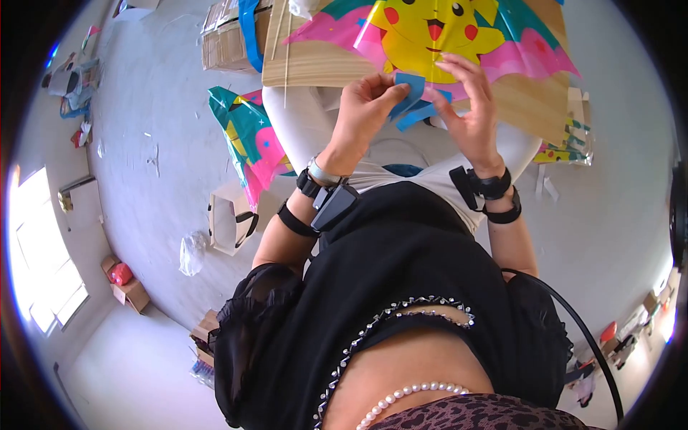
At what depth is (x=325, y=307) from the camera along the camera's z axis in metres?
0.196

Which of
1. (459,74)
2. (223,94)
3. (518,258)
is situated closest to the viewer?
(459,74)

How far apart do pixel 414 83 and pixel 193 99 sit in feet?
4.718

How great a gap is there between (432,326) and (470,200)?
0.228m

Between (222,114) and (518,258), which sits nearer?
(518,258)

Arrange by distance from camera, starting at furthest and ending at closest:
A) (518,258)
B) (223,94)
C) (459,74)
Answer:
(223,94)
(518,258)
(459,74)

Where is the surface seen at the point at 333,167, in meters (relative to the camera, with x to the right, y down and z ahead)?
(-0.022, -0.062, 0.271)

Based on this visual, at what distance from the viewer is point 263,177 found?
0.778 m

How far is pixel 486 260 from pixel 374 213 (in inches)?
7.76

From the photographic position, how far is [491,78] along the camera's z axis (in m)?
0.336

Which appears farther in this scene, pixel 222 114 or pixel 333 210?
pixel 222 114

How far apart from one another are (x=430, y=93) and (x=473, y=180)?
145mm

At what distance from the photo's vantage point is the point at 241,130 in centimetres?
70.0

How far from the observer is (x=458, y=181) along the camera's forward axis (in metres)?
0.317

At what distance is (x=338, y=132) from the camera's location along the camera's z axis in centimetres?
25.5

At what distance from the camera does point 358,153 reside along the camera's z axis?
279mm

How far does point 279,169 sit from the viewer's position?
0.754 meters

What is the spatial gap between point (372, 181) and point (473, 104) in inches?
11.03

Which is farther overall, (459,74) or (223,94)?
(223,94)

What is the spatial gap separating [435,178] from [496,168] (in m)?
0.251

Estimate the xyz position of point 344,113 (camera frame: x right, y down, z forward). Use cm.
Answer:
(-0.9, -12.5, 24.7)

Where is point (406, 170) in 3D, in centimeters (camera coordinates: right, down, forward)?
(14.3, -12.3, 55.1)

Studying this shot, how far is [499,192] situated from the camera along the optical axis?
0.267 metres
